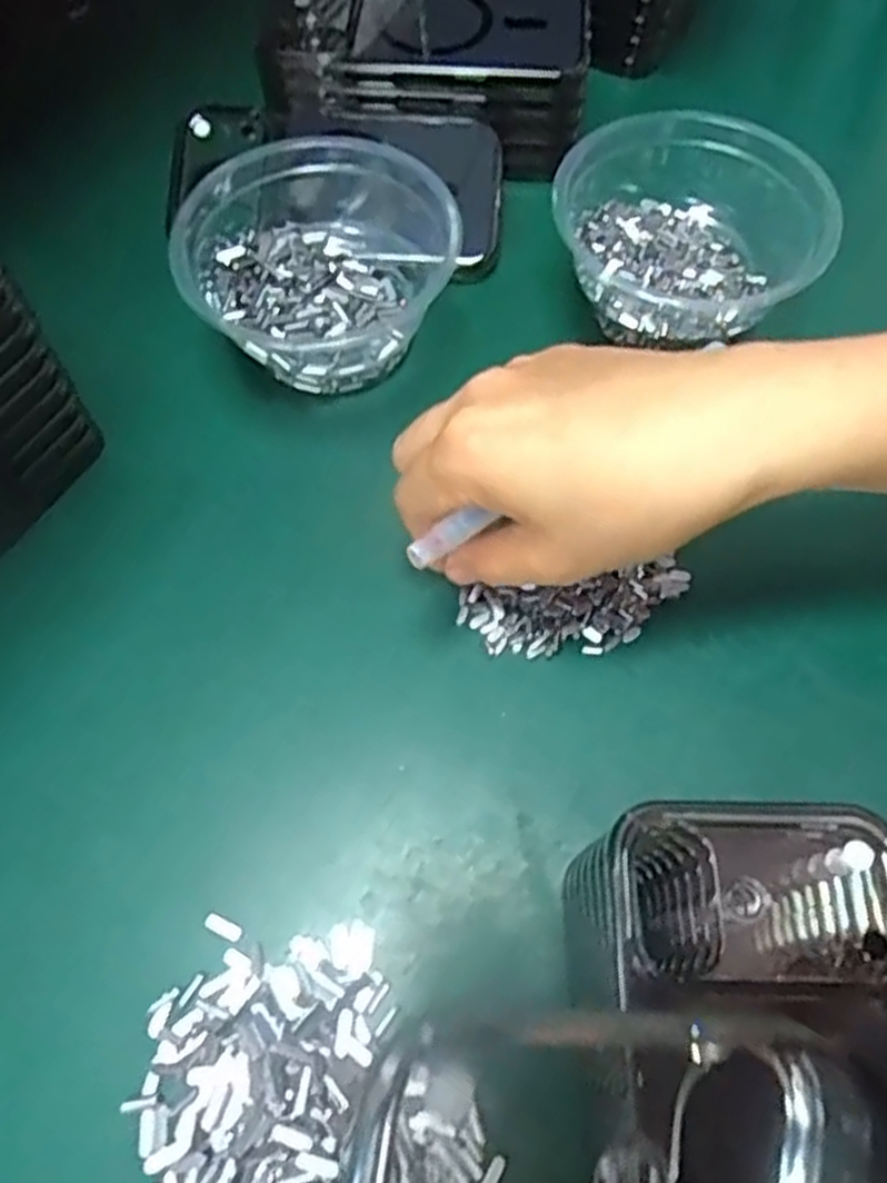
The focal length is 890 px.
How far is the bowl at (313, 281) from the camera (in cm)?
37.2
